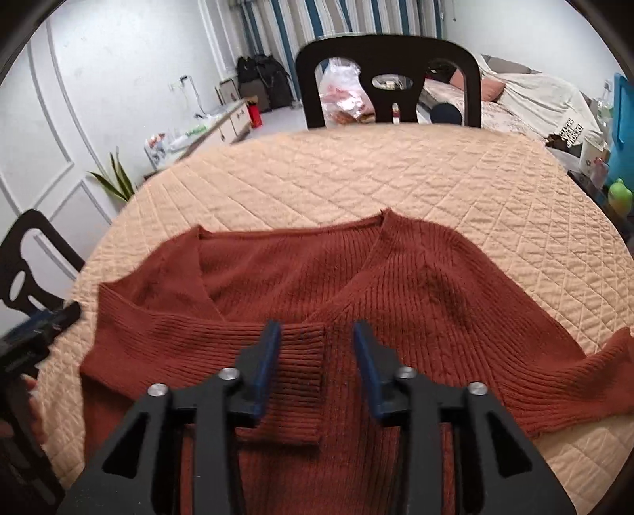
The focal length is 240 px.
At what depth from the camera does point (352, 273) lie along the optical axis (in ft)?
0.564

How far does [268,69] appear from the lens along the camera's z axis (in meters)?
2.572

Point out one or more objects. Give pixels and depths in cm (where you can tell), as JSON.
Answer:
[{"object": "black chair", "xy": [388, 79]}, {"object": "rust-red ribbed V-neck sweater", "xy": [357, 277], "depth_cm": 16.6}, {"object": "cuff", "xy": [301, 363], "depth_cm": 12.2}, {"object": "peach quilted table cover", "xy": [357, 175], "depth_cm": 26.0}, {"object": "bed", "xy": [535, 99]}]

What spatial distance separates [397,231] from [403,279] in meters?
0.045

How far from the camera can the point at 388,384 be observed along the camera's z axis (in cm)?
7.2

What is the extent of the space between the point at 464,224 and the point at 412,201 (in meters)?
0.056

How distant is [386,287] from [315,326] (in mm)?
55

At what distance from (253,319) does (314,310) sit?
1.65 inches

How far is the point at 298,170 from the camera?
0.948 feet

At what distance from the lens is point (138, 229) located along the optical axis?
0.290 meters

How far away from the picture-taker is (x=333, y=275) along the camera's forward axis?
174mm

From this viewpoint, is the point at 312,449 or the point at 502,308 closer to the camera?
the point at 312,449

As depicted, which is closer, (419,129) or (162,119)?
(419,129)

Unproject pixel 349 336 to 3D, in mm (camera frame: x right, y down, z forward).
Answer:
(20, 41, 137)

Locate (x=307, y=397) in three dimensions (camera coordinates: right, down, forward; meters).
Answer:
(-0.004, 0.069, 0.114)

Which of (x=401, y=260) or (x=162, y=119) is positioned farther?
(x=162, y=119)

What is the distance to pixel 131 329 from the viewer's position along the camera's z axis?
160 mm

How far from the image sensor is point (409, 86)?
37.1 cm
